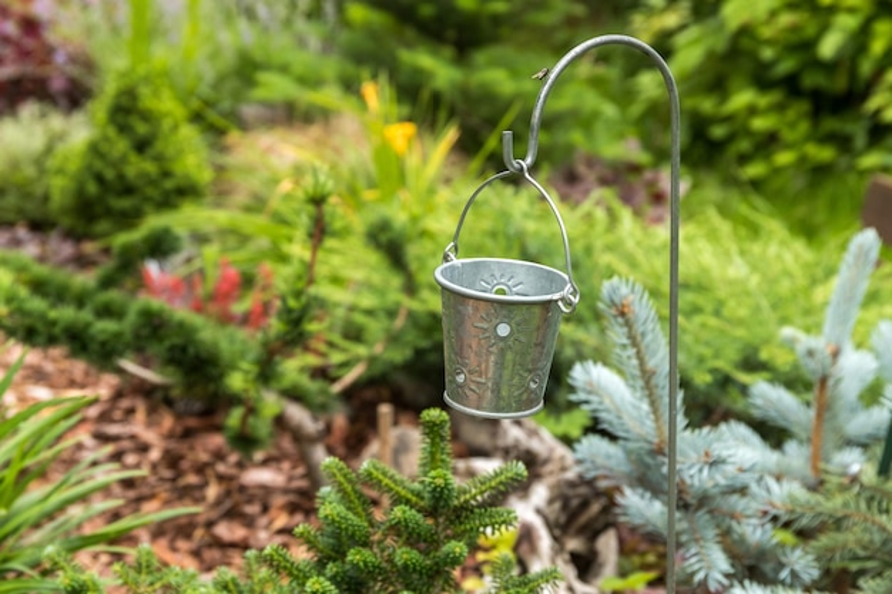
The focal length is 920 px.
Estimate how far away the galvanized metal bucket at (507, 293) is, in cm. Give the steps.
Edge pixels: (497, 174), (518, 418)
True span ≈ 31.5 cm
Span in the image = √((518 − 497)² + (418 − 174)²) = 245 px
Distance = focal length × true span ÷ span in the image = 920 × 31.5 ÷ 245 = 118.3 cm
